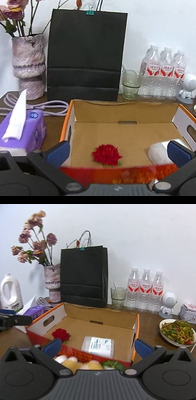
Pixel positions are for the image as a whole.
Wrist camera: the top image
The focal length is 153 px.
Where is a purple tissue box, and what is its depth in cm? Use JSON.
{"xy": [25, 131], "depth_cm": 25.9}
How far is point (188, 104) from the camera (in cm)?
65.9
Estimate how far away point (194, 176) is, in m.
0.069
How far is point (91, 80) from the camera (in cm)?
51.8
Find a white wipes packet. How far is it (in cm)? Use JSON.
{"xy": [160, 152], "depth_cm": 30.6}
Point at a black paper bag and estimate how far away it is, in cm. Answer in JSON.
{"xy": [86, 57], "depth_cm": 48.2}
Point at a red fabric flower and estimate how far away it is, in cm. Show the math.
Position in the image: (106, 155)
Edges: (94, 149), (119, 159)
Span in pixels = √((119 - 94)² + (159 - 149)²) = 27 px
Real span ≈ 5.9 cm
Depth = focal length × real span / span in pixels = 153 × 5.9 / 27 = 33.4 cm
